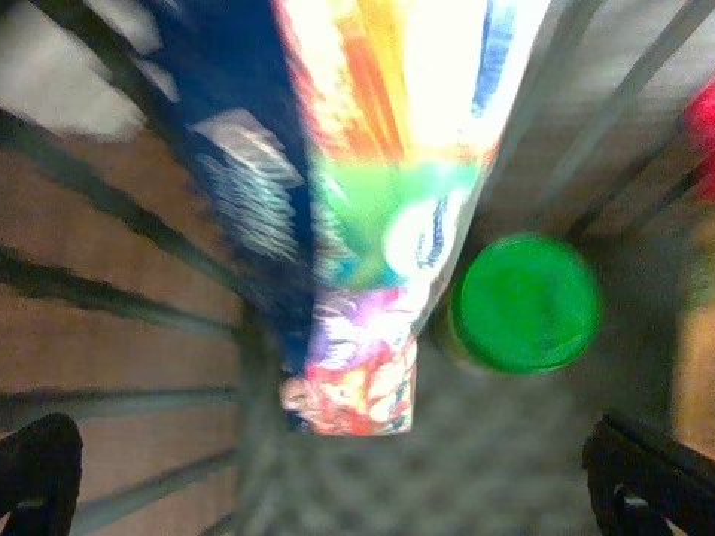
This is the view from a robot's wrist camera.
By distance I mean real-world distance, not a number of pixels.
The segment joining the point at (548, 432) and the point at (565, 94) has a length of 0.212 meters.
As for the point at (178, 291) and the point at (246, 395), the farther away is the point at (246, 395).
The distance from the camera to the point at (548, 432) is 0.304 meters.
